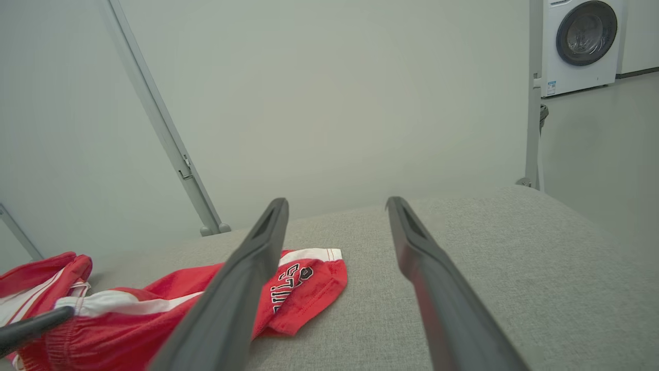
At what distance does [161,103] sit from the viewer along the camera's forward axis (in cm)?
68.5

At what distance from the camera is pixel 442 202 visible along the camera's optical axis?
1.260ft

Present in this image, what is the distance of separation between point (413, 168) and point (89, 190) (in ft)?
3.40

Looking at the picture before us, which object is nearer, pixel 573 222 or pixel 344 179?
pixel 573 222

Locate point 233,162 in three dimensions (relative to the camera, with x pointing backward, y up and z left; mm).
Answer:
(-726, 62, 276)

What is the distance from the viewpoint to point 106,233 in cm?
89.4

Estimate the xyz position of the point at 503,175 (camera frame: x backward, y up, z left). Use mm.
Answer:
(-623, 20, -426)

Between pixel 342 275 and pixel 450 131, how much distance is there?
479mm

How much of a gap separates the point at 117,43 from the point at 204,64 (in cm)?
24.2

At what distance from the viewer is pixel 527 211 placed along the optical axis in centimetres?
31.8

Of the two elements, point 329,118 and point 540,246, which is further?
point 329,118

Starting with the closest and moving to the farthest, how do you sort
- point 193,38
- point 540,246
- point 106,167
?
point 540,246 < point 193,38 < point 106,167

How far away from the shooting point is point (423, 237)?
83mm

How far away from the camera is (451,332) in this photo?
5.7 centimetres

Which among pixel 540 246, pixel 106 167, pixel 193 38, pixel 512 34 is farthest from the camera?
pixel 106 167

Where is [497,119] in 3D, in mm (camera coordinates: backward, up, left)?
(-573, 147, -378)

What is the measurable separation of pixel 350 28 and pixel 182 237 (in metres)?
0.81

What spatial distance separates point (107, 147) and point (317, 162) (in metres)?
0.65

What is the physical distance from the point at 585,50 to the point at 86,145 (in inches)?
128.70

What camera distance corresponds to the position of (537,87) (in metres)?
0.54

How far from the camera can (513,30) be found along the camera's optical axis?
49.9 cm

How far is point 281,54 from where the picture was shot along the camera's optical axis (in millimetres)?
592
